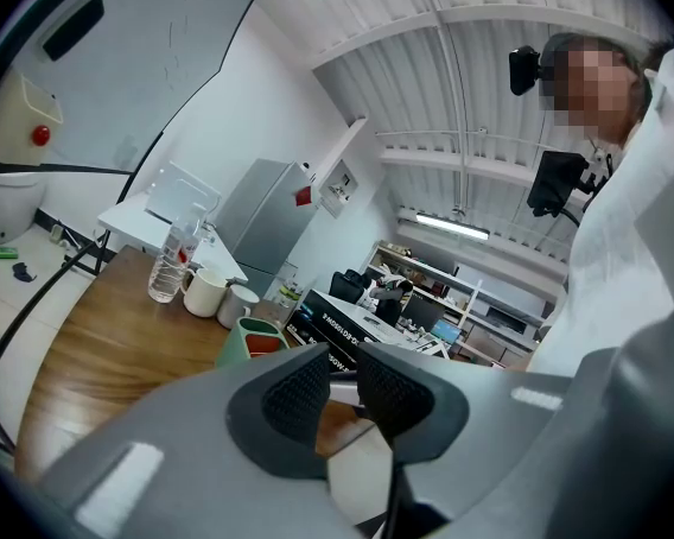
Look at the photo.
Tell me if the point at (466, 236) is beyond 7 m from the camera.
nope
Is the camera more than 6 m away from the point at (461, 283)?
nope
What's the camera-distance offset of the point at (220, 160) beyond the point at (362, 323)?
0.75 m
Which is closest to the camera between the point at (249, 221) and the point at (338, 235)?
the point at (249, 221)
The point at (362, 323) and the point at (338, 235): distance?
2.21 m
How far apart, point to point, are the point at (461, 283) and the point at (249, 221)?
3.27 m
Tell me the distance between the point at (339, 178) and the point at (466, 236).
2.88 m
